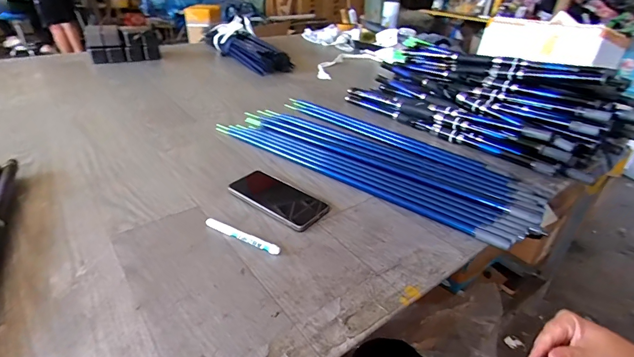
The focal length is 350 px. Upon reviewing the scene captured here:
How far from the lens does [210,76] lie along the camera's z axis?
1.18 metres

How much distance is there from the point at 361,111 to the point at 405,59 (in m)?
0.25

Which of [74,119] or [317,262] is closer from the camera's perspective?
[317,262]

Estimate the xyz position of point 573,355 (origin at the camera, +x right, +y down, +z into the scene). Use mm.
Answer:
(258, 178, 356)

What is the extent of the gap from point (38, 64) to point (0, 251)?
0.99 m

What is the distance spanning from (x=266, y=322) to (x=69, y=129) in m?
0.65

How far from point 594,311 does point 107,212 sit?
5.540 ft

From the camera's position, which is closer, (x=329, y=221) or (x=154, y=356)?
(x=154, y=356)

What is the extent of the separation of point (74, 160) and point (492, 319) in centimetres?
113.7

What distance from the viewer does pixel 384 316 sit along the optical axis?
0.39m

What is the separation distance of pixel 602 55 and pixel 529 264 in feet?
2.45

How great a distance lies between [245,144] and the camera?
730 mm

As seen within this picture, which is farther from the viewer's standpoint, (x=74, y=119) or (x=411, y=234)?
(x=74, y=119)

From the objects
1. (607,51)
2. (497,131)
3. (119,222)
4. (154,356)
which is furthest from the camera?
(607,51)

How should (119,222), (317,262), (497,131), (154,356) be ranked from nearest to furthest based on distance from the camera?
(154,356) → (317,262) → (119,222) → (497,131)

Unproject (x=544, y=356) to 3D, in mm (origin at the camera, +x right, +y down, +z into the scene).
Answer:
(237, 185, 369)

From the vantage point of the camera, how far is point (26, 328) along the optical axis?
36.5 cm

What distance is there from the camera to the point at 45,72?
1092 millimetres

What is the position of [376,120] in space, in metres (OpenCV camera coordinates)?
(0.156, -0.154, 0.939)

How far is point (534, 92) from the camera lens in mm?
785

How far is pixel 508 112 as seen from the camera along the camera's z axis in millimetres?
780

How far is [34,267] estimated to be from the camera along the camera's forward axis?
434 mm

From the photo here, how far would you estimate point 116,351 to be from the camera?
346 millimetres
